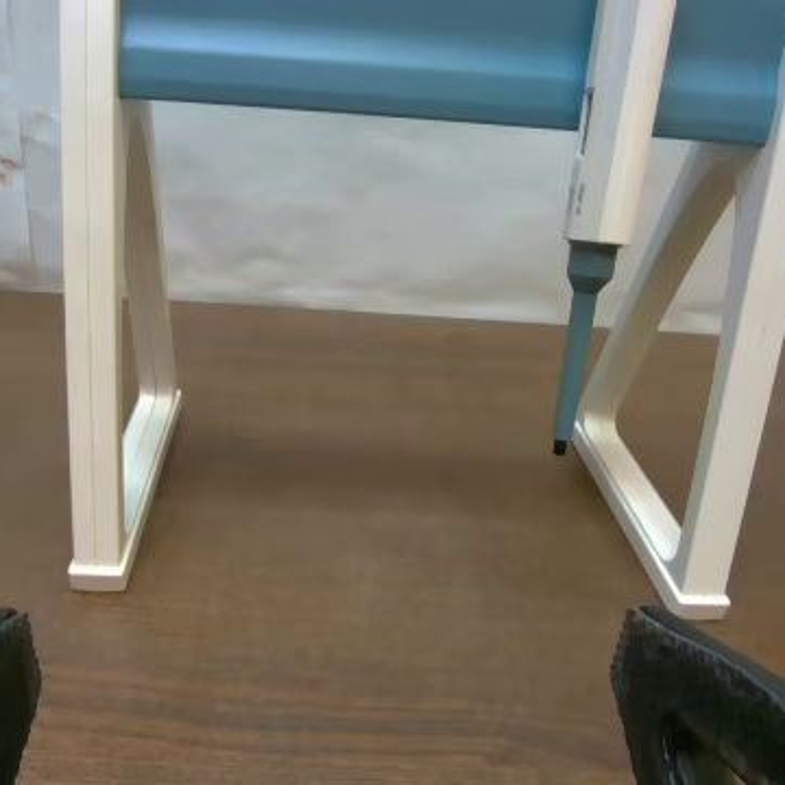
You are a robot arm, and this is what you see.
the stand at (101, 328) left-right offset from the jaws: 9.7 cm to the left
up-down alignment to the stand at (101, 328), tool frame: 4.1 cm down
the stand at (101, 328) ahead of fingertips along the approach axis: 19.9 cm
